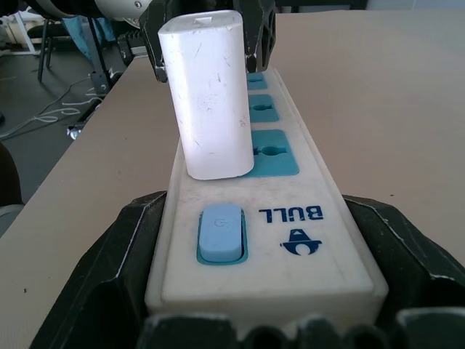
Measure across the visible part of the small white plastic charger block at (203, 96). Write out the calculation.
Real span ≈ 2.1 cm
Opposite edges: (173, 99), (246, 92)
Span in pixels = sqrt((246 - 173)^2 + (99 - 92)^2) = 73 px
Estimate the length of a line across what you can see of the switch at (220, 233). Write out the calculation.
Real span ≈ 1.0 cm
Opposite edges: (199, 233), (241, 233)
Span in pixels = 241 - 199 = 42 px
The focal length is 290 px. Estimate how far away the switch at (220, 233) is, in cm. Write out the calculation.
Distance from the camera = focal length * real span / span in pixels = 290 * 1.0 / 42 = 6.9 cm
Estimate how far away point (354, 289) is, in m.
0.061
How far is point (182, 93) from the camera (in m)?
0.079
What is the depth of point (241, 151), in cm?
8.8
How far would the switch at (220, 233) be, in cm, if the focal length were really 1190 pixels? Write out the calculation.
Distance from the camera = focal length * real span / span in pixels = 1190 * 1.0 / 42 = 28.3 cm
